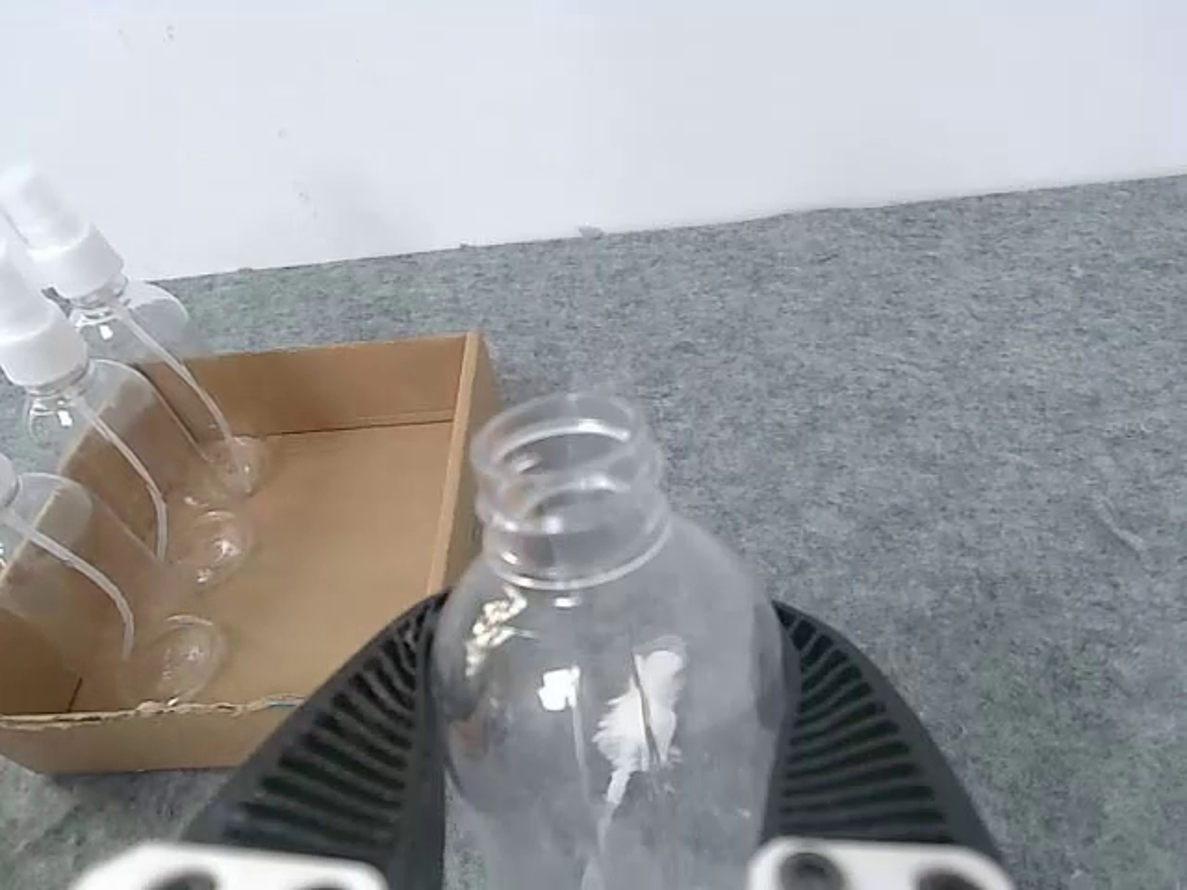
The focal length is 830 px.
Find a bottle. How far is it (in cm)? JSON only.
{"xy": [607, 649], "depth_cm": 10.1}
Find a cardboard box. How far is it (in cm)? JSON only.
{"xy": [360, 510], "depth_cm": 34.8}
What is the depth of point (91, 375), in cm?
26.8
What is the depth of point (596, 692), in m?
0.101
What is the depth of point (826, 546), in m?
0.320
